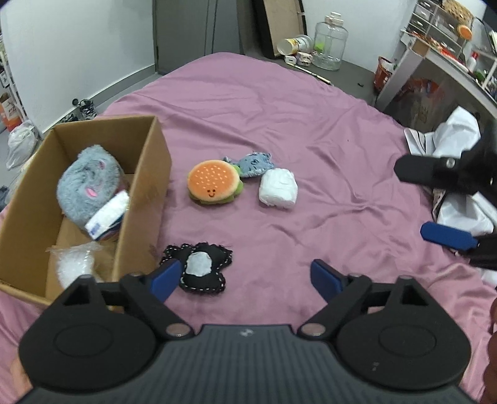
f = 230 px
**Suppose the grey furry plush at pixel 93,178 gets towed away from the plush hamburger at pixel 214,181. Which side of the grey furry plush at pixel 93,178 is at the back, right or left?
A. left
B. right**
B. right

**Counting items across the picture from one side, which side, right or left, should you count from for the grey furry plush at pixel 93,178 to be counted after the blue-grey fuzzy toy at pixel 254,164?
A. right
B. left**
A. right

